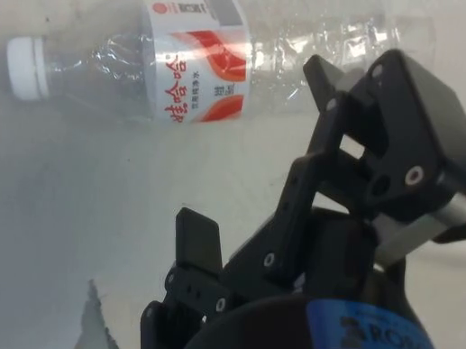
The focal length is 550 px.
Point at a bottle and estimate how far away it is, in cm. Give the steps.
Pixel: (196, 62)
Endpoints: (8, 60), (431, 60)
Apparent span = 431 - 8 = 423 px
Physical span ≈ 22.1 cm
Depth = focal length · physical span / apparent span = 550 · 22.1 / 423 = 28.7 cm
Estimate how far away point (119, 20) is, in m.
0.314
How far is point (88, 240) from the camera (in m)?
0.416
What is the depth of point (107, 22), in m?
0.313
